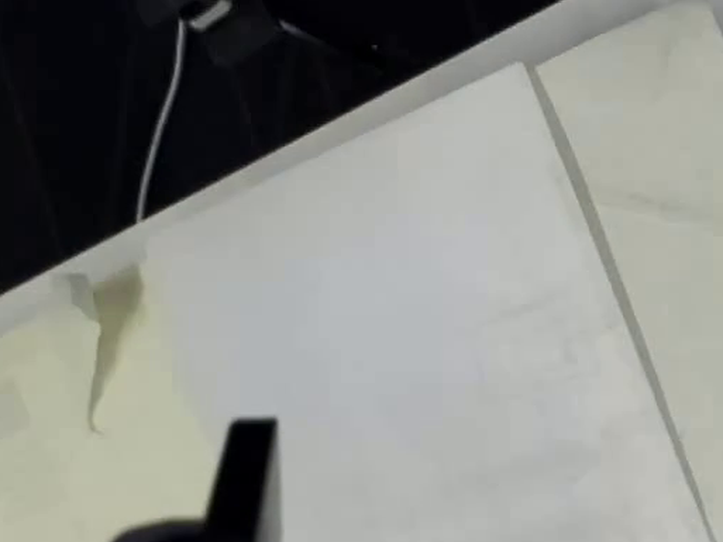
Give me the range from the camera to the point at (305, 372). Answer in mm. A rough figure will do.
322 millimeters

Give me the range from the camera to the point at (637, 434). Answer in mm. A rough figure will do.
292 millimeters

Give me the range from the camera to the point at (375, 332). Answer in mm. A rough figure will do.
314 millimeters

